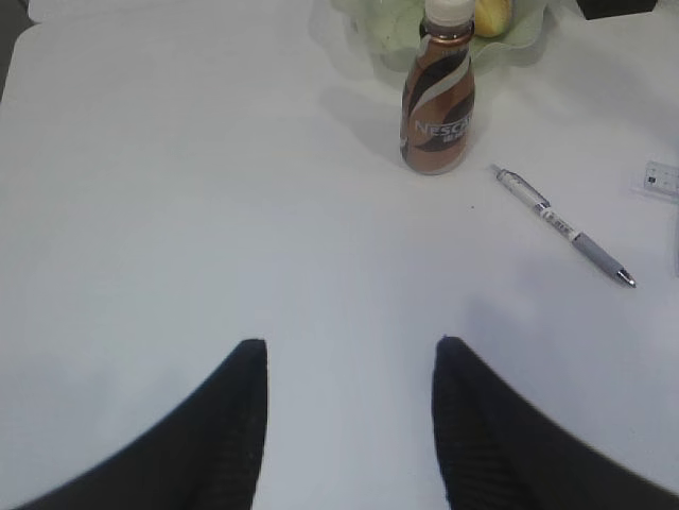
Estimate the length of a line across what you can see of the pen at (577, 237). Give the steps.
Physical size: about 14.7 cm
Edge pixels: (493, 165), (634, 286)
Apparent size = sqrt((634 - 493)^2 + (286 - 165)^2) = 186 px
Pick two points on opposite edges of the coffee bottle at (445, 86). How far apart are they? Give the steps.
Physical size: about 5.0 cm
Edge pixels: (406, 85), (474, 88)
Apparent size = sqrt((474 - 406)^2 + (88 - 85)^2) = 68 px
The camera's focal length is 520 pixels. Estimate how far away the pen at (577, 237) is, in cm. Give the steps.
Distance = focal length * physical size / apparent size = 520 * 14.7 / 186 = 41.1 cm
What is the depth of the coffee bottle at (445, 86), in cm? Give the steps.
Distance = focal length * physical size / apparent size = 520 * 5.0 / 68 = 38.2 cm
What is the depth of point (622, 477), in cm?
6.8
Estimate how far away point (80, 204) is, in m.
0.47
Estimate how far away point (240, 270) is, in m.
0.43
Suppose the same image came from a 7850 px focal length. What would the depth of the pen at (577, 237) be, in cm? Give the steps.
Distance = focal length * physical size / apparent size = 7850 * 14.7 / 186 = 620.4 cm
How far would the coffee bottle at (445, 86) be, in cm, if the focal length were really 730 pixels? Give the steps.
Distance = focal length * physical size / apparent size = 730 * 5.0 / 68 = 53.7 cm
